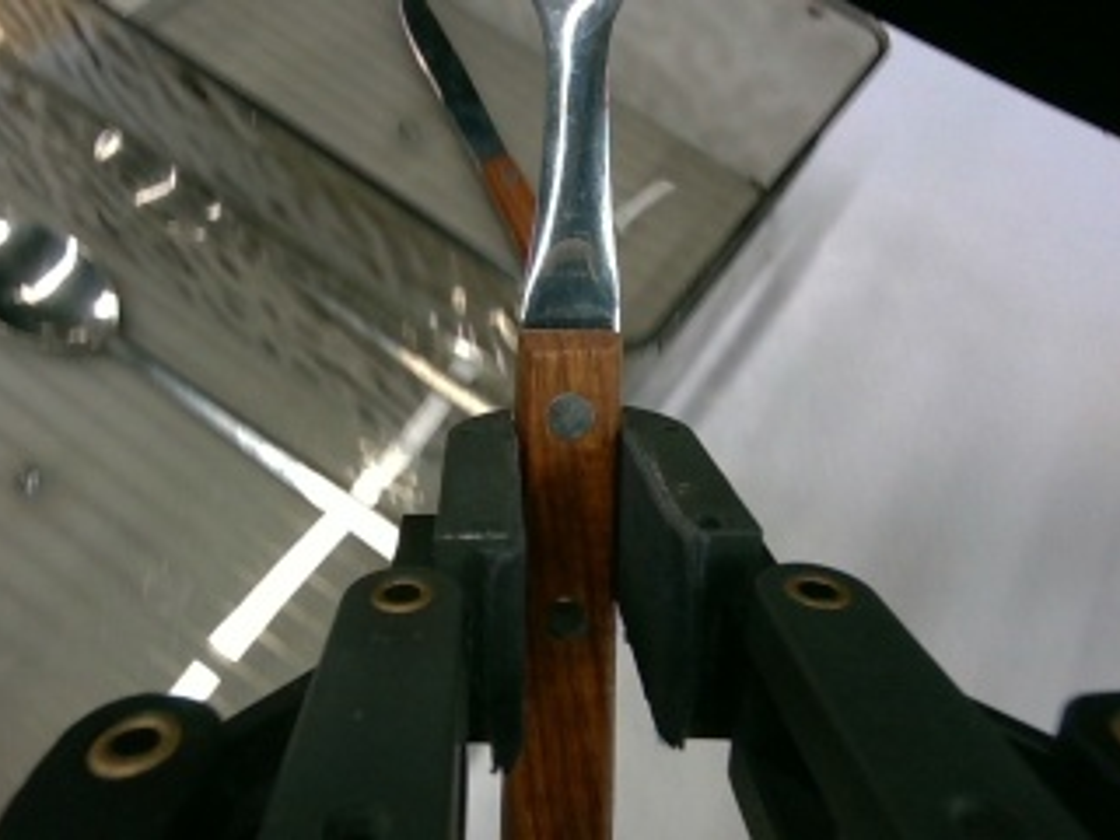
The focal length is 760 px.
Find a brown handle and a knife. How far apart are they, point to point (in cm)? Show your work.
Brown handle: at (558, 782), depth: about 9.3 cm
Knife: at (568, 348), depth: about 9.0 cm
Difference in the image plane: about 5.3 cm
Depth difference = 9.3 - 9.0 = 0.3 cm
Distance = sqrt(difference in the image plane^2 + depth difference^2) = sqrt(5.3^2 + 0.3^2) = 5.3 cm
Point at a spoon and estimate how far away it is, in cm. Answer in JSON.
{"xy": [33, 281], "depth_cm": 23.7}
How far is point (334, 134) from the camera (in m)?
0.292
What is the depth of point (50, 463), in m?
0.226
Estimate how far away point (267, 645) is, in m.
0.212
